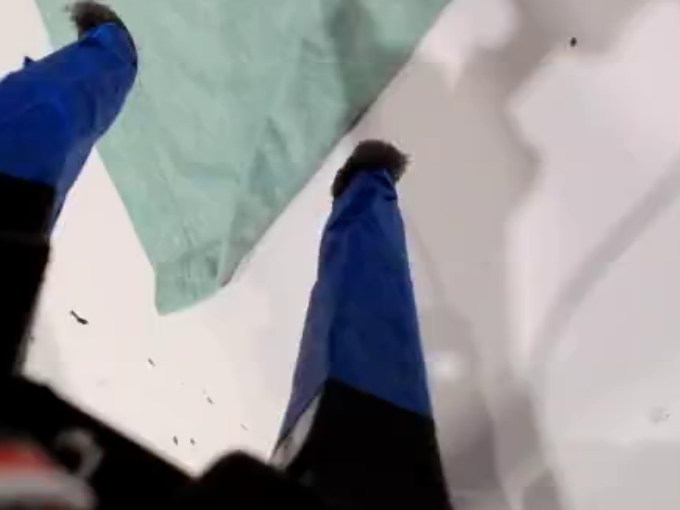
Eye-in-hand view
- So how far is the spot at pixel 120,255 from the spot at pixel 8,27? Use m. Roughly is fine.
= 0.13
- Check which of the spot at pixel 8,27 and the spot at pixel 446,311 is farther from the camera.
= spot at pixel 8,27
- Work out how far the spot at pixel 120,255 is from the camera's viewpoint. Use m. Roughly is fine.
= 0.36
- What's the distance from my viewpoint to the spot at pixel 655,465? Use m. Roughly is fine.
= 0.28
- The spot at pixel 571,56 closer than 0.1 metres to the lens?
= no
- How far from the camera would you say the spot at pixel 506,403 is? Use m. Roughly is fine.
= 0.30
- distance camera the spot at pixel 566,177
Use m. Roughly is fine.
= 0.27
